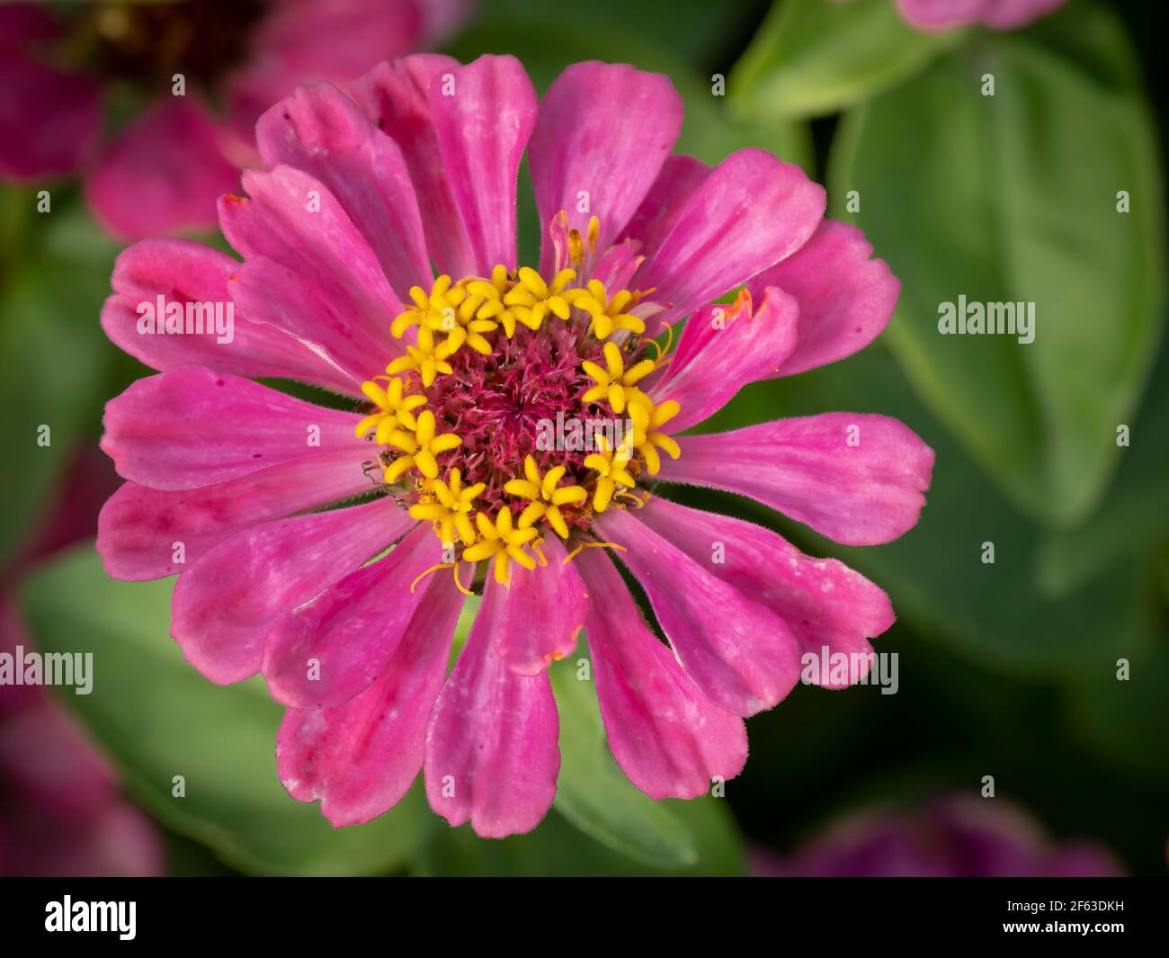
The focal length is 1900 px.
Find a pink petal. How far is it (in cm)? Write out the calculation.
Pixel: (217, 511)
Endpoints: (97, 549), (370, 455)
Size in pixels = sqrt((370 - 97)^2 + (549 - 455)^2) = 289 px
Actual size: about 2.4 cm
Distance from the camera = focal length * actual size / size in pixels = 1900 * 2.4 / 289 = 15.8 cm
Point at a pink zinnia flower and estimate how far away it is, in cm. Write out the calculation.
Pixel: (502, 435)
Endpoints: (116, 464), (899, 424)
Size in pixels = sqrt((899 - 116)^2 + (464 - 424)^2) = 784 px
Actual size: about 6.5 cm
Distance from the camera = focal length * actual size / size in pixels = 1900 * 6.5 / 784 = 15.8 cm
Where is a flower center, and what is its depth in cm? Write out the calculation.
Pixel: (518, 407)
Endpoints: (431, 520), (612, 291)
Size in pixels = sqrt((612 - 431)^2 + (520 - 291)^2) = 292 px
Actual size: about 2.5 cm
Distance from the camera = focal length * actual size / size in pixels = 1900 * 2.5 / 292 = 16.3 cm
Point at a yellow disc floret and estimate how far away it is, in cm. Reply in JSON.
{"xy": [545, 496], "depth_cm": 15.9}
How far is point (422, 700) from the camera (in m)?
0.155
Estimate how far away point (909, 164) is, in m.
0.204
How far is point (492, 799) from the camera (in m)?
0.148
